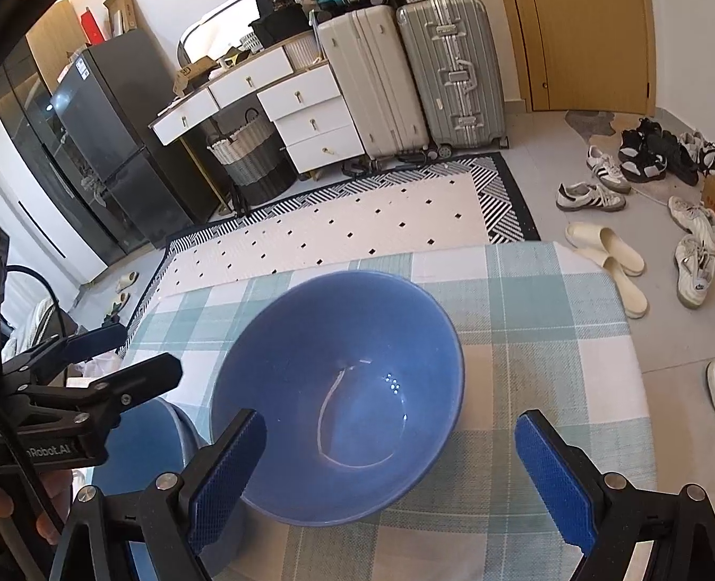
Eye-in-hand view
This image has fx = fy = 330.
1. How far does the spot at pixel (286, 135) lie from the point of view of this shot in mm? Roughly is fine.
Approximately 1318 millimeters.
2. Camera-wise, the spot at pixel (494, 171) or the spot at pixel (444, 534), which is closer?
The spot at pixel (444, 534).
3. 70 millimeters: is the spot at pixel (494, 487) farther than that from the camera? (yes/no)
Yes.
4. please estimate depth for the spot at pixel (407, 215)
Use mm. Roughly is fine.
Approximately 1084 millimeters.
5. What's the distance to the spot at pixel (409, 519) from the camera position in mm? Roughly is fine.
Approximately 171 millimeters.
